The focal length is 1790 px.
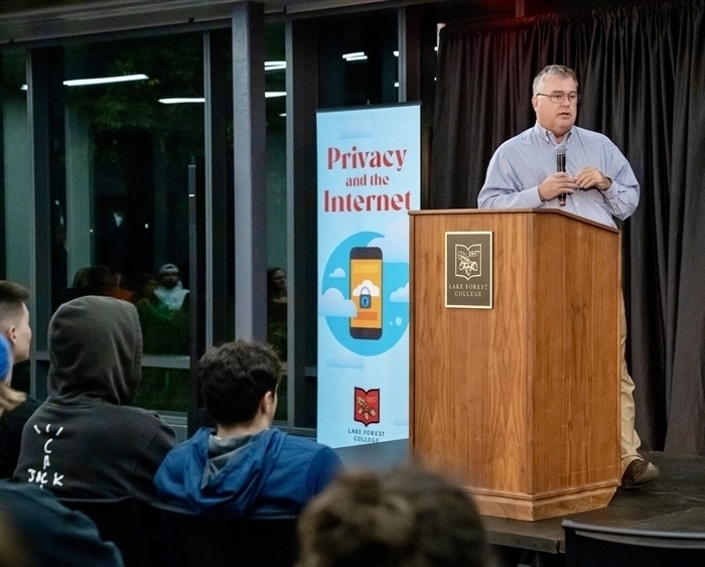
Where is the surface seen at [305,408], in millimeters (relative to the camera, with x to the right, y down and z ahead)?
(-309, 825, 11851)

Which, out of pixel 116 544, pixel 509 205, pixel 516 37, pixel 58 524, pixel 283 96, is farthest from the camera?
pixel 283 96

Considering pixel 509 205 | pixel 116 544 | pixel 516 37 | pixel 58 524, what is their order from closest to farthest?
pixel 58 524, pixel 116 544, pixel 509 205, pixel 516 37

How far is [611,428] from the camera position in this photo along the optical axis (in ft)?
19.7

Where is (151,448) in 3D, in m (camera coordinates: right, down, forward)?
(-0.51, 0.42, 4.55)

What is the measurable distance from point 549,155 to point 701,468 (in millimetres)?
1750

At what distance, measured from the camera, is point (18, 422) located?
5241 millimetres

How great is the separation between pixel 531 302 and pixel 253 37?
19.0ft

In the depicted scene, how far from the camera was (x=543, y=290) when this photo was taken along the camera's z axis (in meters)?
5.38

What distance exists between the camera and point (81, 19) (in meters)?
12.2

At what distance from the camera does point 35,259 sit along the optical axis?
13.6 m

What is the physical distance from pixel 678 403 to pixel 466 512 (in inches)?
298

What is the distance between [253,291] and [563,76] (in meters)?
4.80

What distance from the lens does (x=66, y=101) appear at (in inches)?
531

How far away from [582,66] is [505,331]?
4557 millimetres

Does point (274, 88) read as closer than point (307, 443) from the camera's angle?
No

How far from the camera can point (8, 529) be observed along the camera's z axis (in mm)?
2719

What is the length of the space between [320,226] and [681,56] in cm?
273

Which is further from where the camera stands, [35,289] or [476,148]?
[35,289]

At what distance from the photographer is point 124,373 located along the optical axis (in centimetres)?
477

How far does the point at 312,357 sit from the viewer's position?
39.1 ft

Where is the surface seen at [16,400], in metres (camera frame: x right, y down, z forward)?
(-0.70, 0.24, 3.73)

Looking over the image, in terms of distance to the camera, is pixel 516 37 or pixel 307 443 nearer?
pixel 307 443
